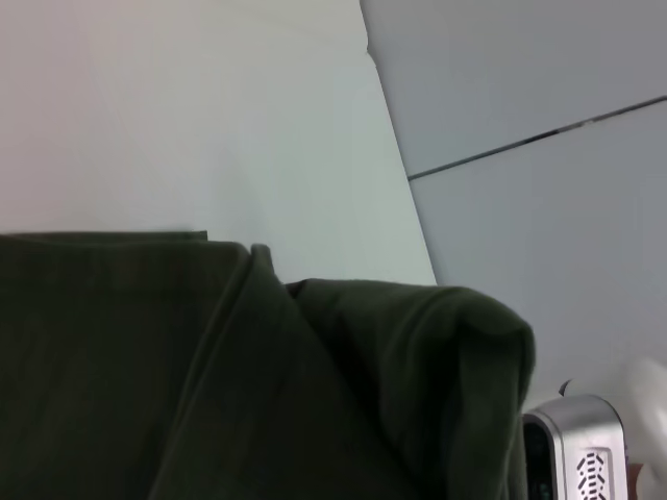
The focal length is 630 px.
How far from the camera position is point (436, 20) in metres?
0.811

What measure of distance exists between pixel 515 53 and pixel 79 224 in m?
0.579

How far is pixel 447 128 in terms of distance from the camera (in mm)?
822

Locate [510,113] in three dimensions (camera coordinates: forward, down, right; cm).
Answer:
(78.1, -17.3, 22.4)

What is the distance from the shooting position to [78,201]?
15.49 inches

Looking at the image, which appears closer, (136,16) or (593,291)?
(136,16)

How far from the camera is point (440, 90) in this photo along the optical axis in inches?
32.27

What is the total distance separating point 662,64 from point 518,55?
155 mm

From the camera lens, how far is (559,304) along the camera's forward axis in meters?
0.790

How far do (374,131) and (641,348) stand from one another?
41.1cm

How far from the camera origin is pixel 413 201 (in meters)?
0.856

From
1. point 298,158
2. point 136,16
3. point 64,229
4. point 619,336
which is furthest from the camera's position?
point 619,336

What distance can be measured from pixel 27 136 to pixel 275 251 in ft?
0.769

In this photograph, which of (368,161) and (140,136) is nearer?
(140,136)

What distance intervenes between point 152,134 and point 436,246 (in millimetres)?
485

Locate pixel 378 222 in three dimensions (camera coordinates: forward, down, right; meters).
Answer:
(0.750, -0.038, 0.062)

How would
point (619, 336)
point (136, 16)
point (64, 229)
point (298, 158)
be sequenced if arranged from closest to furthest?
point (64, 229)
point (136, 16)
point (298, 158)
point (619, 336)

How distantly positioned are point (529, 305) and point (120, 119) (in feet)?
1.857

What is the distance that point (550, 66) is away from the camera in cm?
75.1

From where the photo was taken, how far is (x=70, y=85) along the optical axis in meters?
0.410

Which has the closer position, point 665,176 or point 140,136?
point 140,136

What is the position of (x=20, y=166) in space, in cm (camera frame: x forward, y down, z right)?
(36.5, -5.0, -17.4)

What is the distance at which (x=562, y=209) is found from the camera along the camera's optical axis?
768mm
